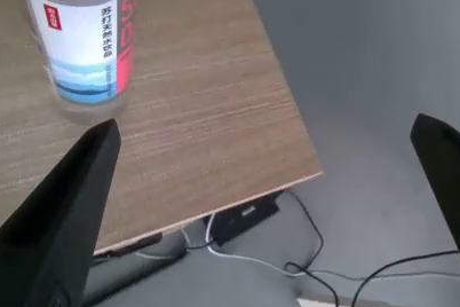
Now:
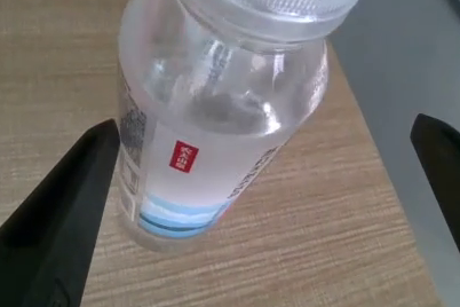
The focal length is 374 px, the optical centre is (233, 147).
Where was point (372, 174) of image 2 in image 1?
[266, 64]
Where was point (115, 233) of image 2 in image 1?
[52, 115]
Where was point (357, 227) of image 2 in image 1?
[250, 104]
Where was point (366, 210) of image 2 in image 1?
[259, 91]
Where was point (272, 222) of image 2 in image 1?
[180, 103]
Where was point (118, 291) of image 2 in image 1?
[58, 155]
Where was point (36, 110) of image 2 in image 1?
out of view
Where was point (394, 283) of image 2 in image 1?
[278, 144]
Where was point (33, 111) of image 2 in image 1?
out of view
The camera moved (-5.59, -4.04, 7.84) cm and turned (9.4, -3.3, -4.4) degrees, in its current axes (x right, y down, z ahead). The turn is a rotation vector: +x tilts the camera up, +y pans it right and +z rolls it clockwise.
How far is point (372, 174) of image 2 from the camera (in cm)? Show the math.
In image 1: (266, 64)
Lens distortion: small
Without the rotation = (266, 64) rotated by (-9.4, 3.3, 4.4) degrees = (291, 130)
Disparity in x = 291 - 372 = -81 px
Pixels from centre = 291 - 233 = 58 px
Depth = (focal length * move right - pixels from centre * move ahead) / disparity = (374 * (-5.59) - 58 * 7.84) / (-81) = (-2090.66 - 454.72) / (-81) = -2545.38 / (-81) = 31.4 cm
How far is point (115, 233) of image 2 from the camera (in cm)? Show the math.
In image 1: (52, 115)
Lens distortion: small
Without the rotation = (52, 115) rotated by (-9.4, 3.3, 4.4) degrees = (79, 164)
Disparity in y = 164 - 233 = -69 px
Pixels from centre = 164 - 147 = 17 px
Depth = (focal length * move down - pixels from centre * move ahead) / disparity = (374 * (-4.04) - 17 * 7.84) / (-69) = (-1510.96 - 133.28) / (-69) = -1644.24 / (-69) = 23.8 cm
